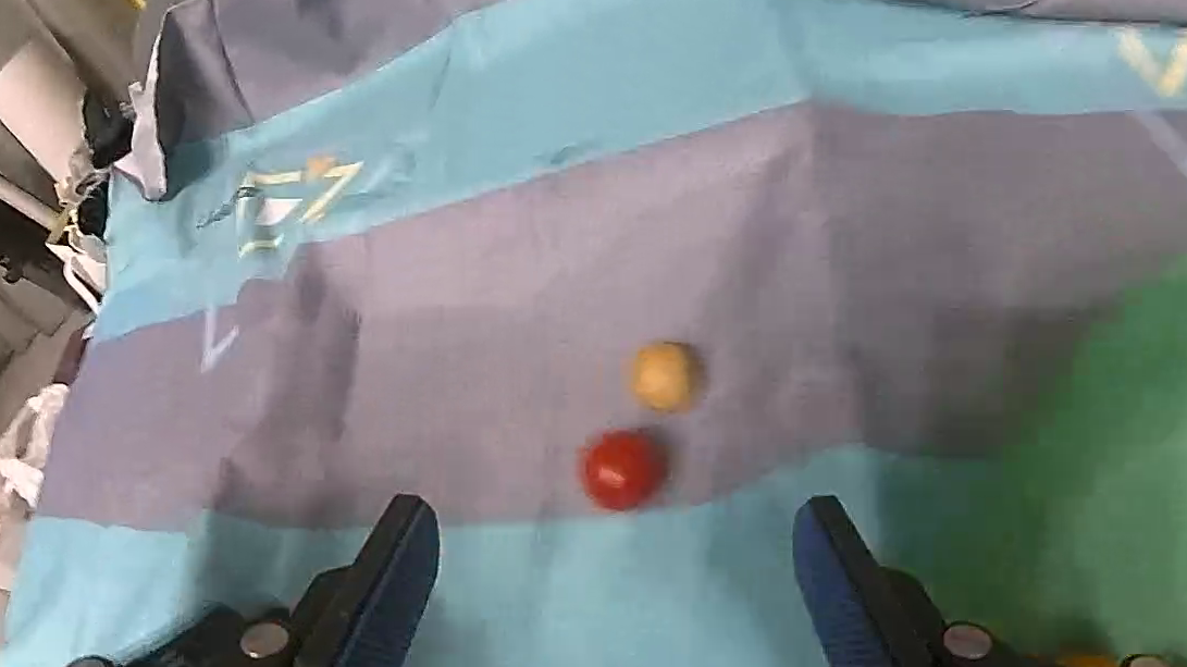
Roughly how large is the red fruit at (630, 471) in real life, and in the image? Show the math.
Physical size: about 3.0 cm
Edges: (581, 471), (666, 471)
Size in the image = 666 - 581 = 85 px
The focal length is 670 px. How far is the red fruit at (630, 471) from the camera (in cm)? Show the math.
Depth = focal length * physical size / size in the image = 670 * 3.0 / 85 = 23.6 cm
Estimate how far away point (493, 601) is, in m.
0.237
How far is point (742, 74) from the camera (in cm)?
35.5
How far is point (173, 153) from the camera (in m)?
0.530
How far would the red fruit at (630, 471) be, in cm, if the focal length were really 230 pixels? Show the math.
Depth = focal length * physical size / size in the image = 230 * 3.0 / 85 = 8.1 cm
